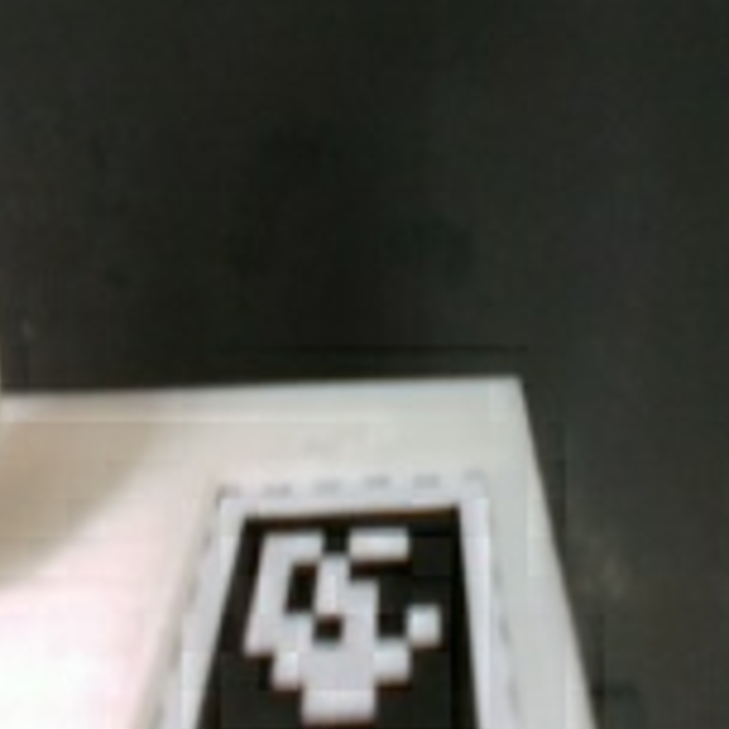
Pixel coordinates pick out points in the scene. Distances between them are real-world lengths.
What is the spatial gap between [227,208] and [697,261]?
83 mm

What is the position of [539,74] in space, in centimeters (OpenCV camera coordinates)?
(2.9, -2.7, 12.5)

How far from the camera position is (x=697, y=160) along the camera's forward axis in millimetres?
127

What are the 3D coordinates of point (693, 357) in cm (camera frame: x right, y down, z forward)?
(6.0, -0.1, 13.4)

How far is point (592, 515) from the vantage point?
14.2cm

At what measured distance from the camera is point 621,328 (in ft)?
0.439

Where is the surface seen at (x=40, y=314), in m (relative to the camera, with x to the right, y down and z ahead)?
(-0.057, -0.005, 0.138)

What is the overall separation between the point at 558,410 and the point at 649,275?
2.1 centimetres

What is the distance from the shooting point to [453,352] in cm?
13.6

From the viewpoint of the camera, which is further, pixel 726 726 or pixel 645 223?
pixel 726 726

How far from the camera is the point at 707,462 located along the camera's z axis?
0.454 ft

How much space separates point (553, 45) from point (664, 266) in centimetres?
3.0

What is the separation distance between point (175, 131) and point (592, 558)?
8.8cm

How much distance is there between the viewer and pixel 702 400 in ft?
0.446

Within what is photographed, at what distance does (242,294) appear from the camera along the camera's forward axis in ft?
0.445

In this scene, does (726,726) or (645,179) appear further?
(726,726)

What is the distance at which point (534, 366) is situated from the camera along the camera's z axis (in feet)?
0.446

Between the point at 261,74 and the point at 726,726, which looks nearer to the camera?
the point at 261,74

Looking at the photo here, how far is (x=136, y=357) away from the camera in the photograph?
0.139 metres

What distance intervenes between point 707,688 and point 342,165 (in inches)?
3.66
